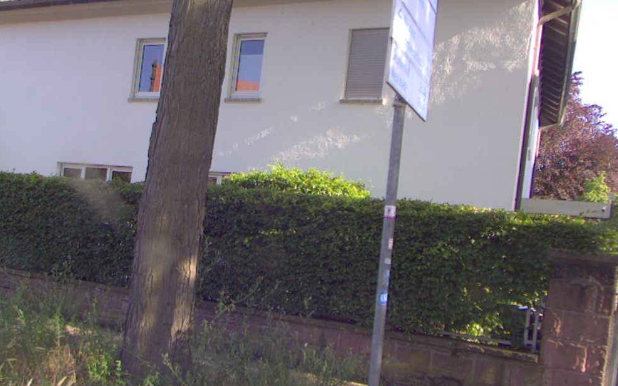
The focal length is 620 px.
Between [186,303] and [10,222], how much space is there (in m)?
6.15

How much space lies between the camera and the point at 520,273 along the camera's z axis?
276 inches

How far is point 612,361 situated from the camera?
6.97 m

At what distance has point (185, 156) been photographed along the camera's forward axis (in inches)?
186

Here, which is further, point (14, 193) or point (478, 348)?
point (14, 193)

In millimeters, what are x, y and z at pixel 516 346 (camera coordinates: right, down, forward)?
(2277, 1652, 7067)

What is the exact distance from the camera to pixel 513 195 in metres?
12.0

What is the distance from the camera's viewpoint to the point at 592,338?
6.70 metres

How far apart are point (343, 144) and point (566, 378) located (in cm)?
732

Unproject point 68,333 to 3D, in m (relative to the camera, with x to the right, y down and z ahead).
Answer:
(-1.90, 1.07, 4.63)

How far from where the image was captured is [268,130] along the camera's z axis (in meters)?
13.8

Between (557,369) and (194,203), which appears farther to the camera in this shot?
(557,369)

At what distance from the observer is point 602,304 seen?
670 cm

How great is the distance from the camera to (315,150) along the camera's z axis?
13323mm

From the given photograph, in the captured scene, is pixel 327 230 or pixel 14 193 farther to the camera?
pixel 14 193

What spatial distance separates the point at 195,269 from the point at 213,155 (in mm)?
877

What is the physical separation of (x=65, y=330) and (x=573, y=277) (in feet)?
16.8

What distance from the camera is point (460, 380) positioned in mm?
7022

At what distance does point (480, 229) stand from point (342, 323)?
1915 mm

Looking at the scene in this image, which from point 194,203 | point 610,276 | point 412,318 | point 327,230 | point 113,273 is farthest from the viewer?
point 113,273

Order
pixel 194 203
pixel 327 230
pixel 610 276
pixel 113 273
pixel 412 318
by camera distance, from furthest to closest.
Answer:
pixel 113 273 → pixel 327 230 → pixel 412 318 → pixel 610 276 → pixel 194 203

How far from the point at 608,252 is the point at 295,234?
11.2 ft

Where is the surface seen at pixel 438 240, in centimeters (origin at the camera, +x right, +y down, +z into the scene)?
(146, 54, 730)
